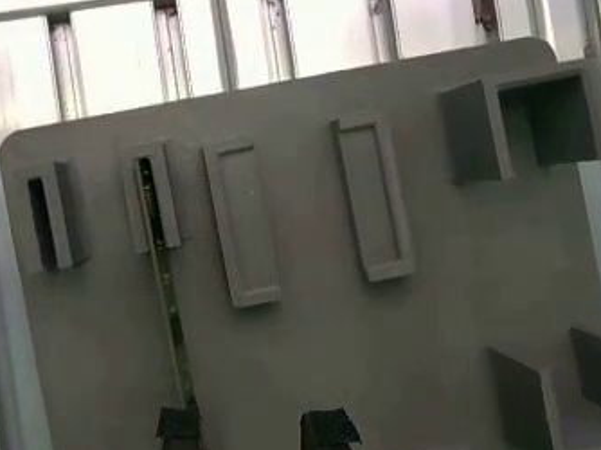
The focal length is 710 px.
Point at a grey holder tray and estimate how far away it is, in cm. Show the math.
Position in the image: (351, 278)
Endpoints: (44, 387), (598, 285)
Size in the image = sqrt((598 - 44)**2 + (387 - 285)**2) = 563 px
Physical size ~ 20.6 cm
Depth = focal length * physical size / size in the image = 710 * 20.6 / 563 = 26.0 cm
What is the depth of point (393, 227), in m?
0.250
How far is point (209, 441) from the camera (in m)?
0.252
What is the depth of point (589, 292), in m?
0.260
